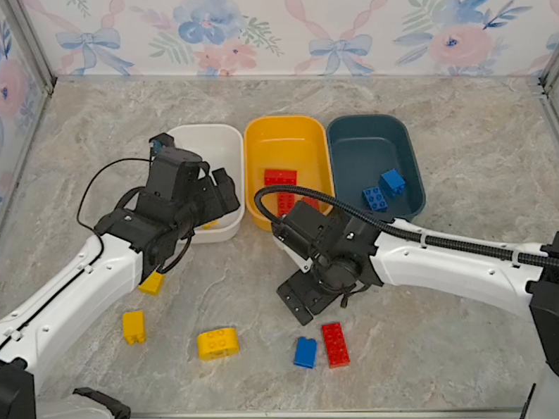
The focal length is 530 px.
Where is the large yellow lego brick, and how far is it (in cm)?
(217, 344), 82.1 cm
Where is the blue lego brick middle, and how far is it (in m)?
(393, 183), 1.019 m
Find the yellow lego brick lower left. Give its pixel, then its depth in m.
(133, 324), 0.856 m
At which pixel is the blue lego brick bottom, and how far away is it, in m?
(305, 356), 0.836 m
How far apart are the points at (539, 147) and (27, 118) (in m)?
1.125
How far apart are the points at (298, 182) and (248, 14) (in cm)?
37.9
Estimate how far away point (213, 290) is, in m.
0.915
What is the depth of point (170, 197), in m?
0.650
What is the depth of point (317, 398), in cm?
80.6
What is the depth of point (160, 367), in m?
0.835
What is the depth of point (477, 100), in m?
1.201
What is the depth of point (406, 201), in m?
1.023
